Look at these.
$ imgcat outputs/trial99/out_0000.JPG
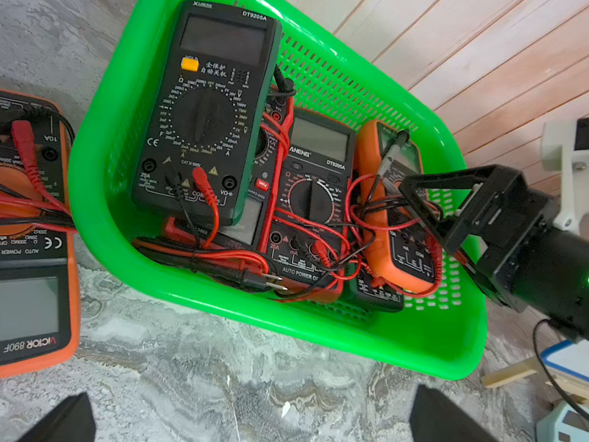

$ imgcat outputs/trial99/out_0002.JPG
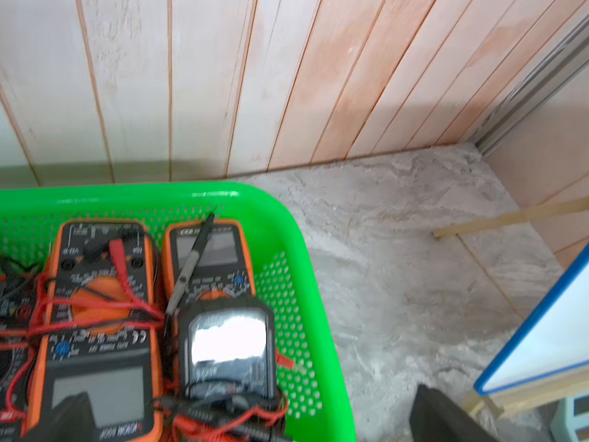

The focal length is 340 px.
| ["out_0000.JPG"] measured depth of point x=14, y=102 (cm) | 20 |
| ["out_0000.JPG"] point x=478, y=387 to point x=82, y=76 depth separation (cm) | 21 |
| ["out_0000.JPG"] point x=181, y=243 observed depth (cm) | 23 |
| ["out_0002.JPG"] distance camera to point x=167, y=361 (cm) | 25 |
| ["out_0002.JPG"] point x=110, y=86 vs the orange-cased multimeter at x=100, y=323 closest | orange-cased multimeter at x=100, y=323 |
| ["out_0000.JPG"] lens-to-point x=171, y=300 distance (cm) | 18 |
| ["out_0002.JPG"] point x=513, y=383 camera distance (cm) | 33 |
